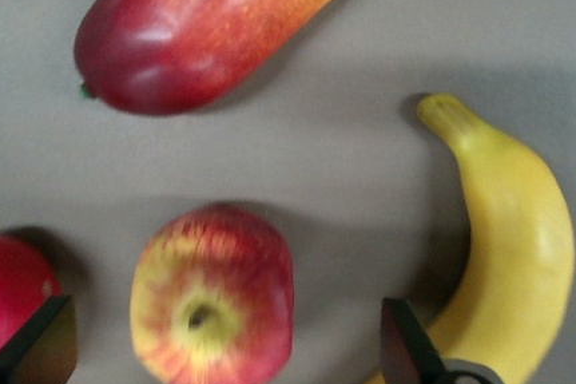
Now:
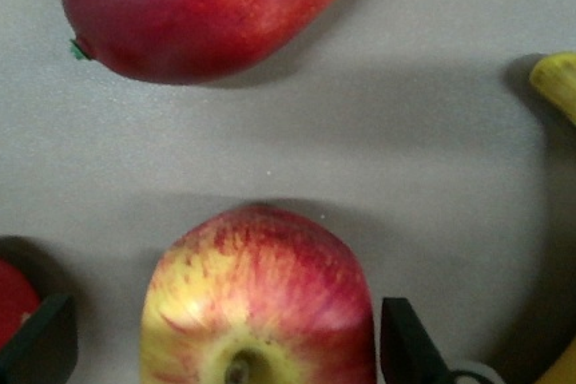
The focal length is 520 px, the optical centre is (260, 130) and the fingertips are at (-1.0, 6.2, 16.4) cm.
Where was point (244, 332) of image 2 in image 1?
[201, 292]
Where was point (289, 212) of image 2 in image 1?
[240, 209]
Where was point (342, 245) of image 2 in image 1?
[276, 233]
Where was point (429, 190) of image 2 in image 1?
[345, 192]
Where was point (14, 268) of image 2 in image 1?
[35, 249]
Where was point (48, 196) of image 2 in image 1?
[59, 195]
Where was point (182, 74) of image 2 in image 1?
[159, 111]
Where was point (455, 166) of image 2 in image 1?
[363, 174]
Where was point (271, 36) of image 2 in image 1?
[221, 87]
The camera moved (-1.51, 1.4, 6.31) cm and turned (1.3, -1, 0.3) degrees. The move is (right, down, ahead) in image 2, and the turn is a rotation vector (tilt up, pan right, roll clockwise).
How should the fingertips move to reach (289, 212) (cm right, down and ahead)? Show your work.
Same point in image 1: (240, 209)
Lens distortion: small
Without the rotation = (240, 209) rotated by (-1.3, 1, -0.3) degrees = (249, 221)
Shift in x = 249 - 289 = -40 px
Pixels from centre = 249 - 260 = -11 px
Depth = (focal length * move right - pixels from centre * move ahead) / shift = (520 * (-1.51) - (-11) * 6.31) / (-40) = (-785.2 - (-69.41)) / (-40) = -715.79 / (-40) = 17.9 cm
Right of the camera = (x - centre x) * depth / focal length = (289 - 260) * 17.9 / 520 = 1.0 cm
Down from the camera = (y - centre y) * depth / focal length = (212 - 130) * 17.9 / 520 = 2.8 cm
From the fingertips = (right, down, depth) - fingertips = (1.0, 2.8, 17.9) - (-1.0, 6.2, 16.4) = (2.0, -3.4, 1.5) cm
Would the fingertips close on that exact spot? no
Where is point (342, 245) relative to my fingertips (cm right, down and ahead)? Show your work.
Same point in image 1: (276, 233)
Lens distortion: small
Without the rotation = (276, 233) rotated by (-1.3, 1, -0.3) degrees = (286, 245)
Shift in x = 286 - 342 = -56 px
Pixels from centre = 286 - 260 = 26 px
Depth = (focal length * move right - pixels from centre * move ahead) / shift = (520 * (-1.51) - 26 * 6.31) / (-56) = (-785.2 - 164.06) / (-56) = -949.26 / (-56) = 17.0 cm
Right of the camera = (x - centre x) * depth / focal length = (342 - 260) * 17.0 / 520 = 2.7 cm
Down from the camera = (y - centre y) * depth / focal length = (245 - 130) * 17.0 / 520 = 3.8 cm
From the fingertips = (right, down, depth) - fingertips = (2.7, 3.8, 17.0) - (-1.0, 6.2, 16.4) = (3.7, -2.4, 0.6) cm
Would the fingertips close on that exact spot? no
